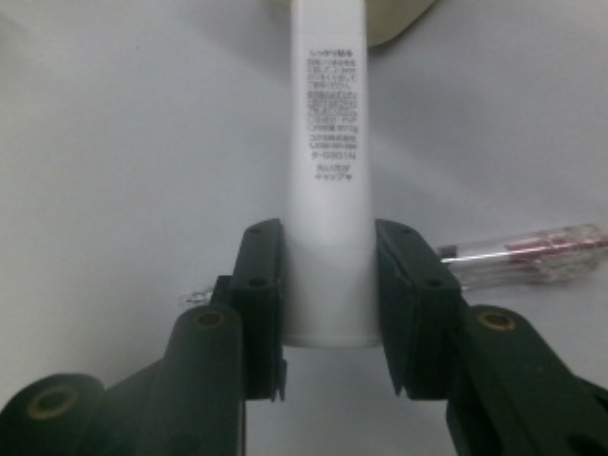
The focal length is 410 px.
From the camera, how far is pixel (16,238)?

176 millimetres.

Compare pixel (179,46) with the pink core at (527,247): which one is closer to the camera?

The pink core at (527,247).

Does pixel (417,185) fall at a range of less than 68 millimetres from the camera?

No.

What depth does the camera see pixel (544,35) at?

166 millimetres.

How far from the camera would you say pixel (29,297) is?

166 millimetres.

I need the actual distance from the pink core at (527,247) to pixel (29,297), not the on-screen one.

189 millimetres.

I want to know how far pixel (544,35) is from pixel (572,124).

41 millimetres.

